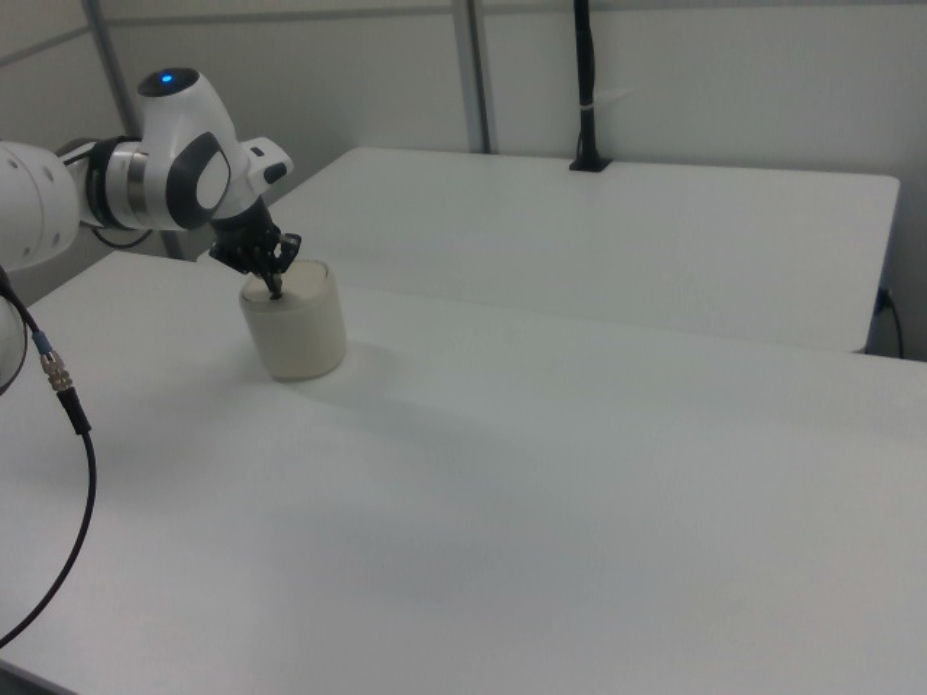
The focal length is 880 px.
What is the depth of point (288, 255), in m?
1.186
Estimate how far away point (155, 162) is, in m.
0.943
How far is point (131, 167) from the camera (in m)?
0.948
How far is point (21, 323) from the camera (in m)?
0.645
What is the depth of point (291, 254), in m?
1.183
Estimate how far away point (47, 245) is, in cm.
75.1
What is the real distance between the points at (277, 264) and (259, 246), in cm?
5.1
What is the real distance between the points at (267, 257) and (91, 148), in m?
0.278
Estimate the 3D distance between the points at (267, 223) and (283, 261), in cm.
6.9
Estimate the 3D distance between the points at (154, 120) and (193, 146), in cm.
4.8
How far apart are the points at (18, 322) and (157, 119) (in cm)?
38.9
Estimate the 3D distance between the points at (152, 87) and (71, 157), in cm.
11.6
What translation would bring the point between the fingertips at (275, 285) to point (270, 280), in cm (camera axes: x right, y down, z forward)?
-0.2, -0.6, -2.7
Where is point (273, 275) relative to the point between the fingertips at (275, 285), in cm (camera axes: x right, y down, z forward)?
0.2, -1.2, -2.9
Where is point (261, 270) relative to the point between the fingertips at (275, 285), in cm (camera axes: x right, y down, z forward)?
-1.1, -1.9, -4.3
